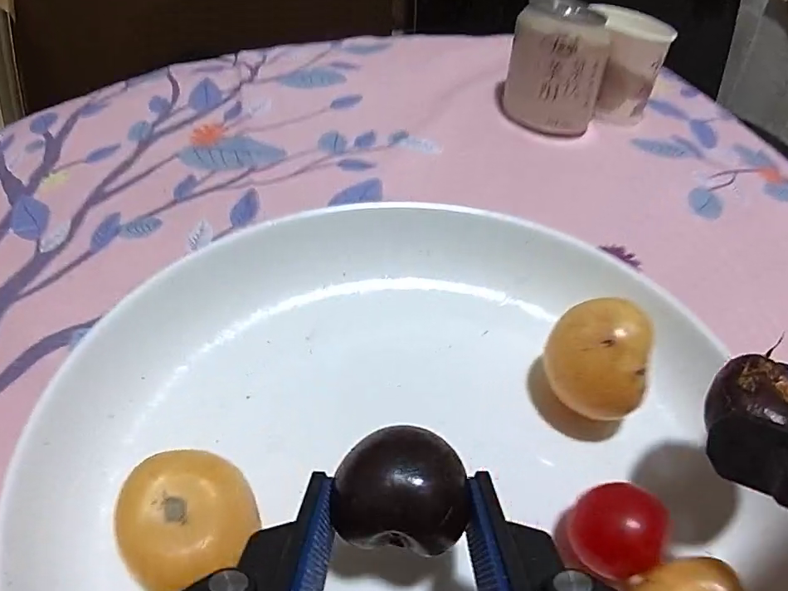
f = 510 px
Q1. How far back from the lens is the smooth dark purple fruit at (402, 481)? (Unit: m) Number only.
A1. 0.107

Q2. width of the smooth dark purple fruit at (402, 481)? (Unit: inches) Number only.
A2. 1.2

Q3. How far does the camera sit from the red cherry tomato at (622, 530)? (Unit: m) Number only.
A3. 0.128

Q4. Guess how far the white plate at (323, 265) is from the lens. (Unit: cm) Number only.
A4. 19.5

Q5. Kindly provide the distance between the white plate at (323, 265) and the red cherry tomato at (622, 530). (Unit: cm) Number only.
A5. 14.2

